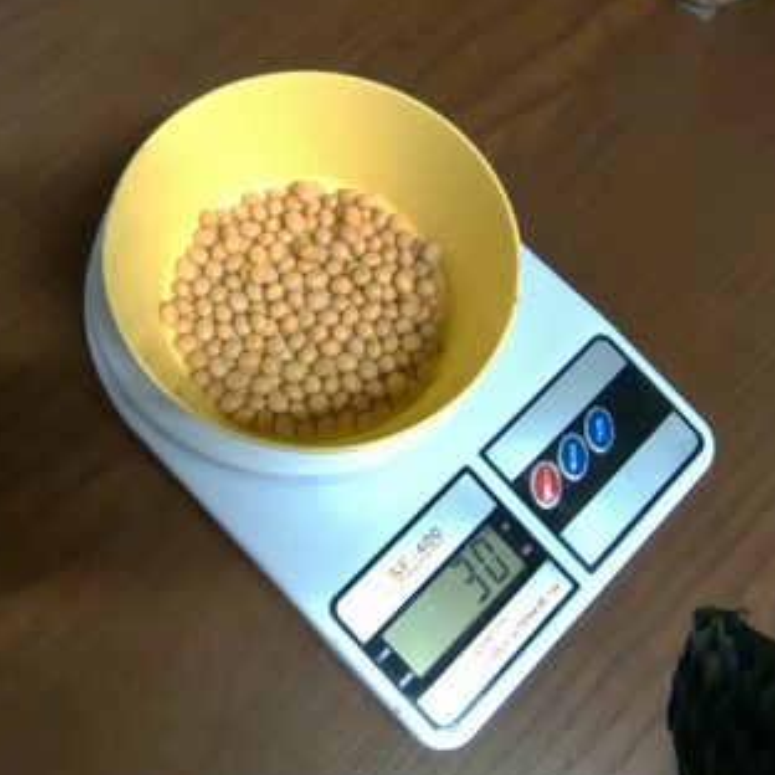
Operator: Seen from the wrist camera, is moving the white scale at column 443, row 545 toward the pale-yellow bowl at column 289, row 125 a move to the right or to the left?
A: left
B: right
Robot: A
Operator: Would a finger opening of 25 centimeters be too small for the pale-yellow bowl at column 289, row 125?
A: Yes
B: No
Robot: B
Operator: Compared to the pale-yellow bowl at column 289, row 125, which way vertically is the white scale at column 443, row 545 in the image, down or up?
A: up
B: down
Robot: B
